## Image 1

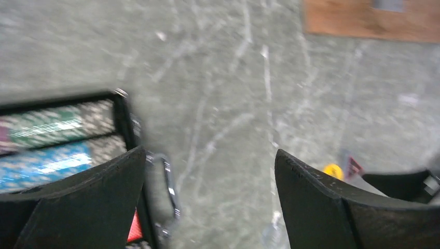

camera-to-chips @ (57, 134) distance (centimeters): 24.8
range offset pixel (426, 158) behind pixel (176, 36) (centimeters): 21.0
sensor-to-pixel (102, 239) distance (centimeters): 9.4
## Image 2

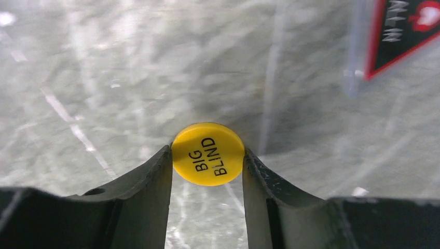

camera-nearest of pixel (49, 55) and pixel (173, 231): pixel (49, 55)
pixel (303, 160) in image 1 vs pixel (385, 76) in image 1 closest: pixel (303, 160) in image 1
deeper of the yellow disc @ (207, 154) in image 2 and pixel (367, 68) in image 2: yellow disc @ (207, 154) in image 2
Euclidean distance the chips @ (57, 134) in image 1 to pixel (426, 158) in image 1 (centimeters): 76.1
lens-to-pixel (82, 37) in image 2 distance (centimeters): 11.7
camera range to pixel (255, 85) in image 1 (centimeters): 38.6
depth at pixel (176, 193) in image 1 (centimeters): 33.7
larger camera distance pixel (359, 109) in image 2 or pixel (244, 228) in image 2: pixel (244, 228) in image 2
